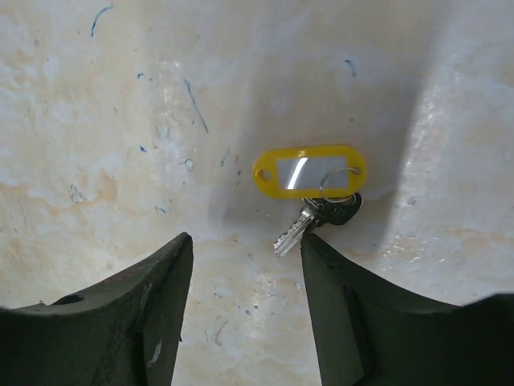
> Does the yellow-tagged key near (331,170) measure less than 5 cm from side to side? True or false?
True
